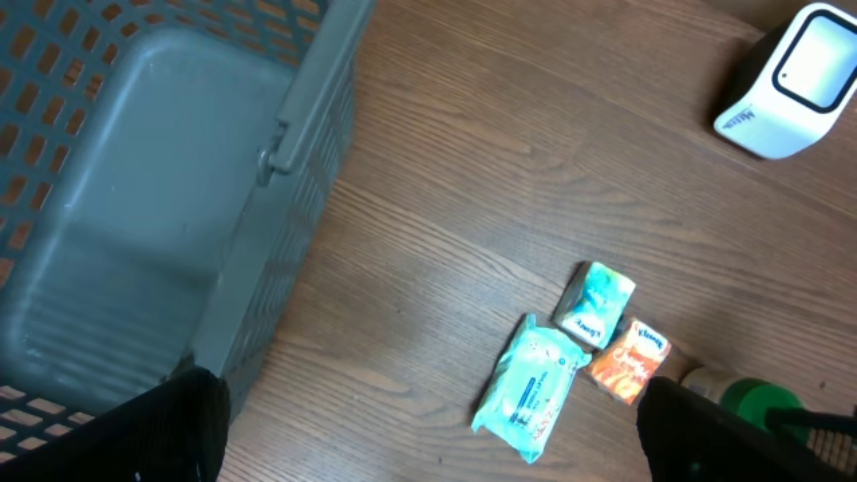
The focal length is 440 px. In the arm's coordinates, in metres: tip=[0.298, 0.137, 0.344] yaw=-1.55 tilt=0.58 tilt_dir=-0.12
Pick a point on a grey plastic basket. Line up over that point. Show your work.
Grey plastic basket: pixel (177, 99)
Where the gripper would land: (398, 316)
Error right in the image ≈ -0.221 m
Error up in the image ≈ 0.209 m
Image right, in the arm's axes = (cos(yaw), sin(yaw)) = (cos(-1.55), sin(-1.55)) = (0.021, -1.000)
Image up, in the arm's axes = (-sin(yaw), cos(yaw)) = (1.000, 0.021)
Move = error right × image right + error up × image up = -0.221 × (0.021, -1.000) + 0.209 × (1.000, 0.021) = (0.204, 0.225) m
New position = tip + move = (0.298, 0.137) + (0.204, 0.225) = (0.502, 0.362) m
Length of the move = √(0.204² + 0.225²) = 0.304 m
Lined up to begin with (within 0.02 m)? 0.304 ≥ 0.02, so no
